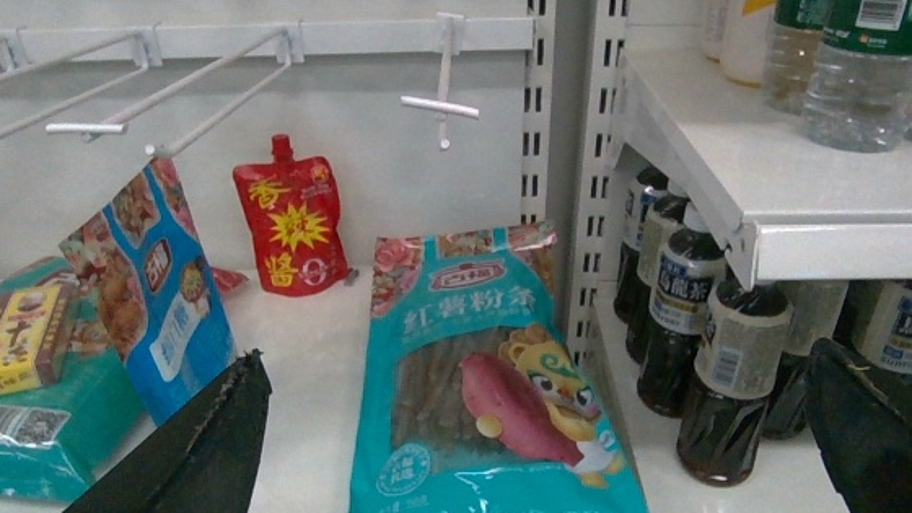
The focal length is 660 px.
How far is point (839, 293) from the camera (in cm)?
51.4
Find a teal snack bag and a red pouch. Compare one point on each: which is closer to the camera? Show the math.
Teal snack bag: pixel (38, 443), depth ≈ 45.2 cm
Red pouch: pixel (290, 199), depth ≈ 65.6 cm
Compare the depths: 45.2 < 65.6
Closer to the camera: teal snack bag
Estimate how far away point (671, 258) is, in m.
0.549
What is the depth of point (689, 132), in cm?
44.5
